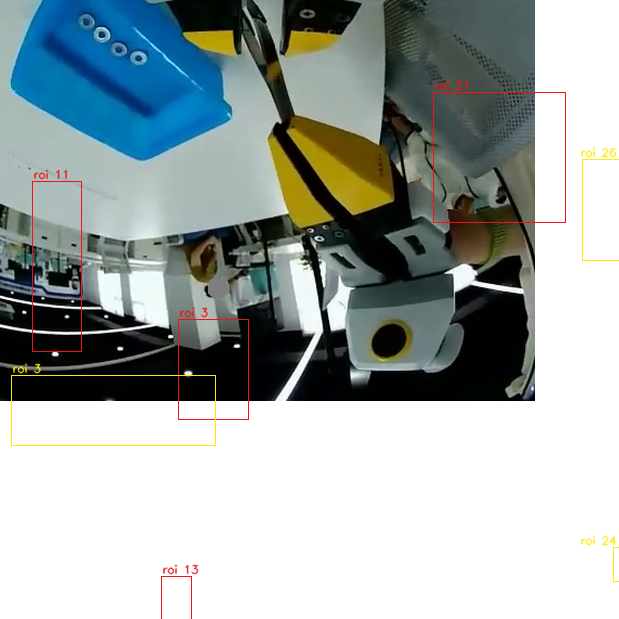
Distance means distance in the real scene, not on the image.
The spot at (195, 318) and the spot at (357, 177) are 4.21 m apart.
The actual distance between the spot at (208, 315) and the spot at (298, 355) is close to 1.78 m.
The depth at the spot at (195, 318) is 3.50 m.
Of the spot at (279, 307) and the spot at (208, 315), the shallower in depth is the spot at (279, 307).
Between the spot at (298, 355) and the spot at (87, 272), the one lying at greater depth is the spot at (87, 272).
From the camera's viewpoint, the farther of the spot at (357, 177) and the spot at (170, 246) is the spot at (170, 246).
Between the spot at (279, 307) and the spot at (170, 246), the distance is 1.27 m.
